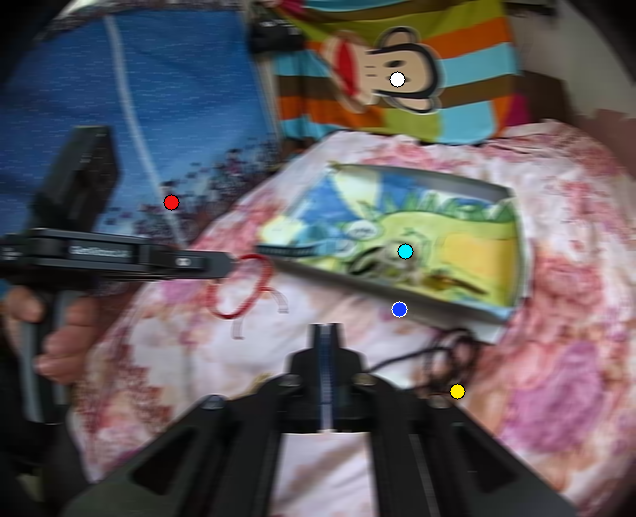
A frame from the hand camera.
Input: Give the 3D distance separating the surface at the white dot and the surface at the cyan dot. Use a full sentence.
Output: The segment joining the surface at the white dot and the surface at the cyan dot has a length of 133.8 cm.
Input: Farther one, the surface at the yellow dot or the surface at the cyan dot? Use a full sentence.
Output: Out of the surface at the yellow dot and the surface at the cyan dot, the one further from the camera is the surface at the cyan dot.
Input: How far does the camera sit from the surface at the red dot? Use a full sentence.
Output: Seen from the camera, the surface at the red dot lies at a depth of 79.9 cm.
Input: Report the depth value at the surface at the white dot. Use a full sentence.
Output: Along the camera's viewing axis, the surface at the white dot is 103.1 cm out.
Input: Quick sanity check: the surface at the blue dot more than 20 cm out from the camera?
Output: Yes.
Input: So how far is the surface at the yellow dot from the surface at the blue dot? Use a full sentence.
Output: The estimated distance from the surface at the blue dot to the surface at the yellow dot is 11.7 cm.
